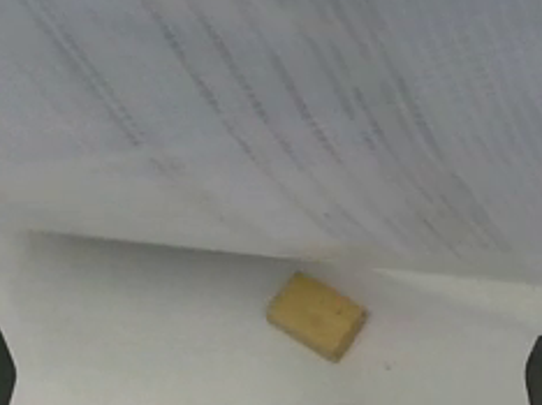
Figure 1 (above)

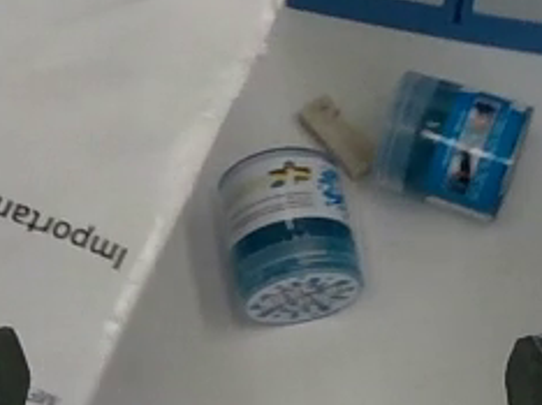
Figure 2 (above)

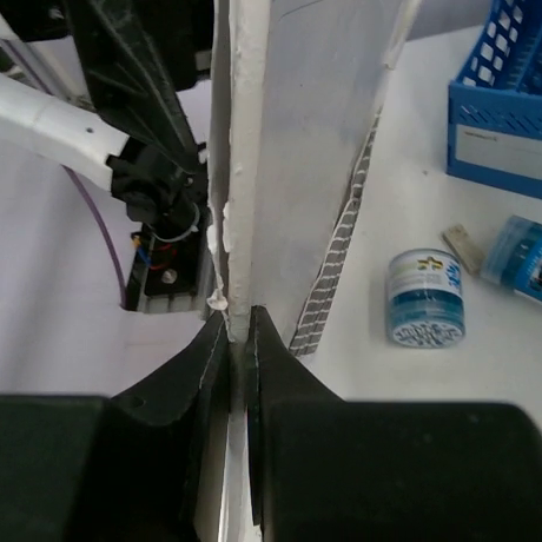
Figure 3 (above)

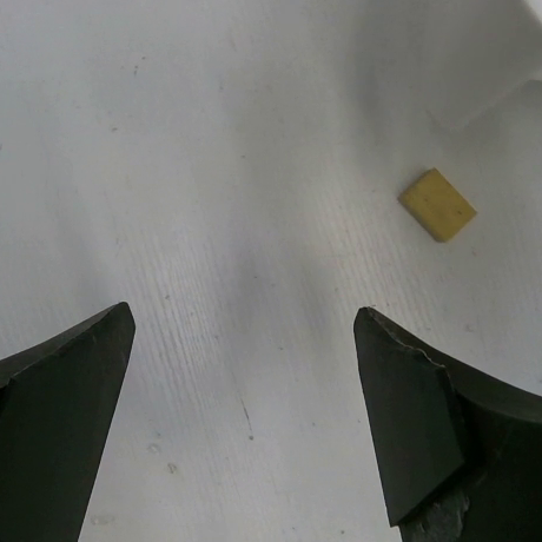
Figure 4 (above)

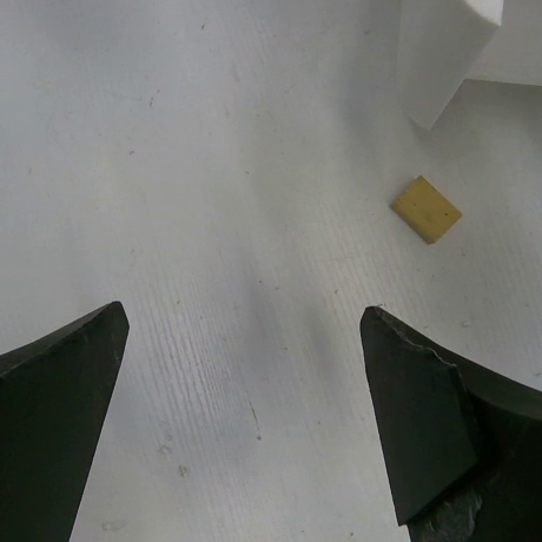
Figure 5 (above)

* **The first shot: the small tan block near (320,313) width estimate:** 35 millimeters
